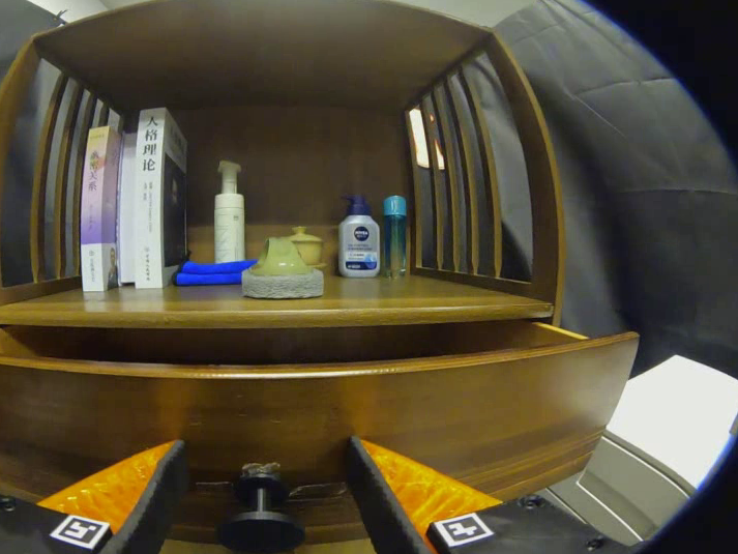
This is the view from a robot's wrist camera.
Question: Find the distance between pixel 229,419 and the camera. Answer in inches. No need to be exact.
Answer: 5

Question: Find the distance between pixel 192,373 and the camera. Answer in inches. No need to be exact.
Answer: 5

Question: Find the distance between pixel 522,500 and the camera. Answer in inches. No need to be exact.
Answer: 3

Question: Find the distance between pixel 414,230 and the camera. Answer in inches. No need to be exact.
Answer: 24

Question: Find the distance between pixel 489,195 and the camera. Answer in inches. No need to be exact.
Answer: 16

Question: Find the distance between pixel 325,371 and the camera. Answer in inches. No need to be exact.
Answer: 5

